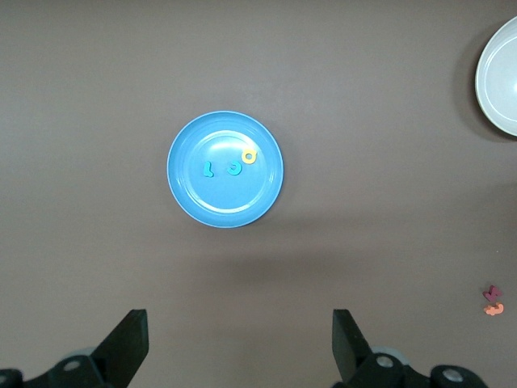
width of the blue plate (millimeters)? A rough figure will do.

Just about 197 mm.

Estimate depth: the blue plate. (in millimeters) A rough figure will do.

I'd estimate 546 mm.

